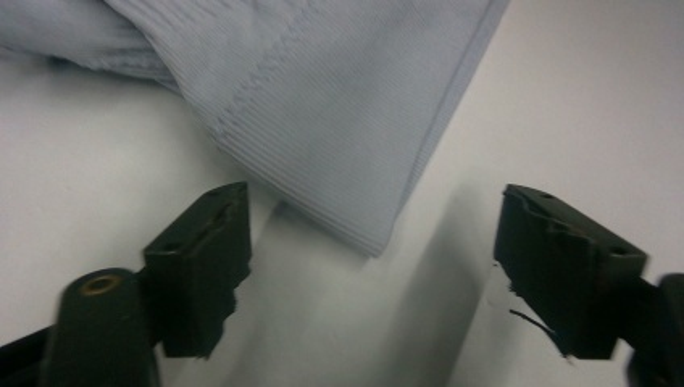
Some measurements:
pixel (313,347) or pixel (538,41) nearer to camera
pixel (313,347)

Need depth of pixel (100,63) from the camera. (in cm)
10.3 cm

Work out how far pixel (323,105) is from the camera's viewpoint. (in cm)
10.7 cm

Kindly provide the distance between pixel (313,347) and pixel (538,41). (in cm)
14.5 cm

